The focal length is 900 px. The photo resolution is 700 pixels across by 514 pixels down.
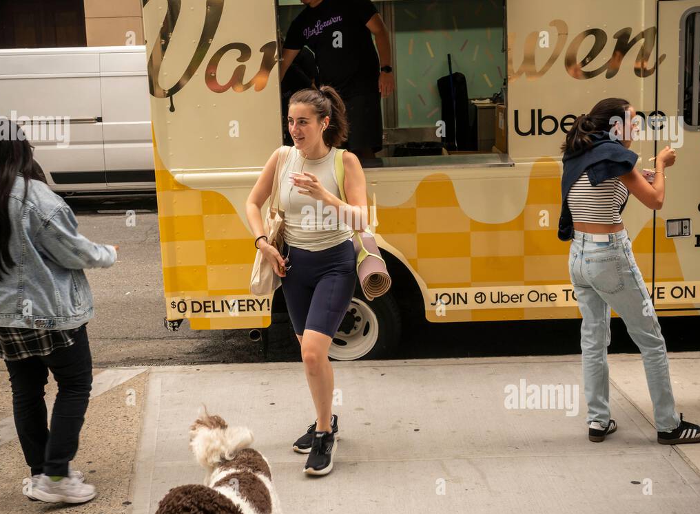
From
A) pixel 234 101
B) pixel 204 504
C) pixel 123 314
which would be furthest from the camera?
pixel 123 314

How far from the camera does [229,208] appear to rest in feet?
18.7

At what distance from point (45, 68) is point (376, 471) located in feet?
34.5

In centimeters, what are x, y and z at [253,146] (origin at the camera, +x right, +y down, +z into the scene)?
(-61, -70, 568)

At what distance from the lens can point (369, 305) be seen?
5.91 meters

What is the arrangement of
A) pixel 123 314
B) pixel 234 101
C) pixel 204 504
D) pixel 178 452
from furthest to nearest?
pixel 123 314, pixel 234 101, pixel 178 452, pixel 204 504

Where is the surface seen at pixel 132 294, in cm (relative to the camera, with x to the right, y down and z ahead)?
(-211, 36, 870)

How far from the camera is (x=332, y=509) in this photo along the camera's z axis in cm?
403

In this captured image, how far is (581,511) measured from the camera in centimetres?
393

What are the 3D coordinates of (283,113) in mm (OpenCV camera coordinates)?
(-447, -968, 6039)

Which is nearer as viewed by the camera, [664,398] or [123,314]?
[664,398]

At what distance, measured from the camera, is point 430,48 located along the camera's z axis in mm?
10990

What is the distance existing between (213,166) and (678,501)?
10.9ft

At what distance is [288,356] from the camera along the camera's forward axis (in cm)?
650

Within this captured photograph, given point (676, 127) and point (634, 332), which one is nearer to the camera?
point (634, 332)

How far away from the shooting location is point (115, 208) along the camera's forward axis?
45.4ft

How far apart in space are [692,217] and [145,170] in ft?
30.6

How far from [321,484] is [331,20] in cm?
314

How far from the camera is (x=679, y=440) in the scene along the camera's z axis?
180 inches

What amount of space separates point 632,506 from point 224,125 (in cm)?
327

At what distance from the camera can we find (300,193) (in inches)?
168

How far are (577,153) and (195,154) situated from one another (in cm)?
247

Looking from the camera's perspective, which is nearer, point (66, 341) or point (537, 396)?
point (66, 341)
